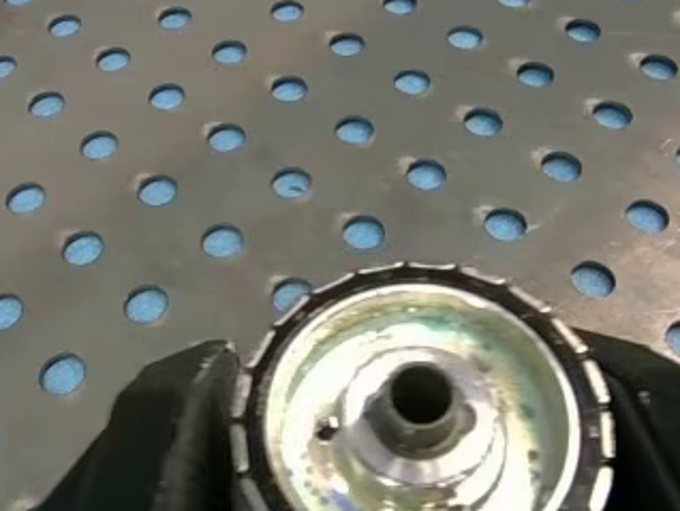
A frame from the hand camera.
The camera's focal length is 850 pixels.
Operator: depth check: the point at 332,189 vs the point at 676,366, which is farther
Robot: The point at 332,189, by depth.
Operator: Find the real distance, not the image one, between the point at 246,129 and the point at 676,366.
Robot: 8.7 cm
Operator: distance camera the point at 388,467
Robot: About 8.0 cm from the camera.
